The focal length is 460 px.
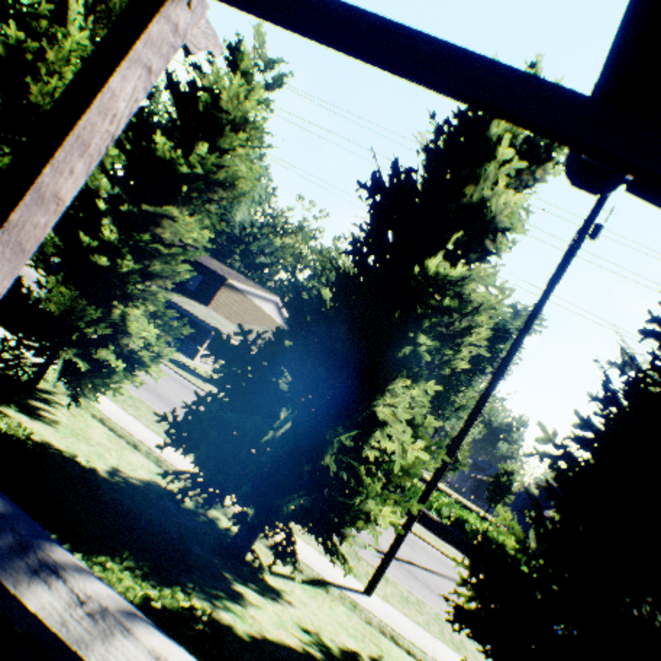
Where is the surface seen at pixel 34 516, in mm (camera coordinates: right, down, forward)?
(-3339, 2133, 5410)

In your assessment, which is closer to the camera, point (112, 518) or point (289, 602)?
point (112, 518)

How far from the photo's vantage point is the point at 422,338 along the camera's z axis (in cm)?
713

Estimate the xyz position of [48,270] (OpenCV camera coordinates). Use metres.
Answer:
(-6.08, -1.25, 10.85)

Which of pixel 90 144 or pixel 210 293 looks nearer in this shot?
pixel 90 144

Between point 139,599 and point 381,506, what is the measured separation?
150 inches

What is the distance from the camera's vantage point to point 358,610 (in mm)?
8693

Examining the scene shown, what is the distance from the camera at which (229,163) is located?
33.5ft

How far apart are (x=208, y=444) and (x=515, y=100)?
24.7ft

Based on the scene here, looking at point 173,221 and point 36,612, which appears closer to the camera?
point 36,612

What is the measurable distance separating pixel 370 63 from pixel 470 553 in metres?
7.15

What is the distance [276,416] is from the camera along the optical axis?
7.41 m

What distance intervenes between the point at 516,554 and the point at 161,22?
9044 mm

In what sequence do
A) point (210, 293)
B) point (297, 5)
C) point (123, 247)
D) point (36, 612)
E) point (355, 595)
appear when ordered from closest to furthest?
point (36, 612) < point (297, 5) < point (355, 595) < point (123, 247) < point (210, 293)

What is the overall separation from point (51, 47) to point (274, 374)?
362 inches

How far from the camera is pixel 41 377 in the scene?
967cm

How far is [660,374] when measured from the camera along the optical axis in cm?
711

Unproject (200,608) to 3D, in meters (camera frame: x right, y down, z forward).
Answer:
(-1.52, 3.28, 5.35)

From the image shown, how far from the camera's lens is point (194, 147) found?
10.3 meters

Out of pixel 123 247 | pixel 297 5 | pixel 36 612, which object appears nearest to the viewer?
pixel 36 612

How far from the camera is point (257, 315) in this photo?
48836 mm

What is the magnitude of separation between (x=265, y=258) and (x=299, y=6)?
209 feet

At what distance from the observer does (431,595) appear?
41.5ft
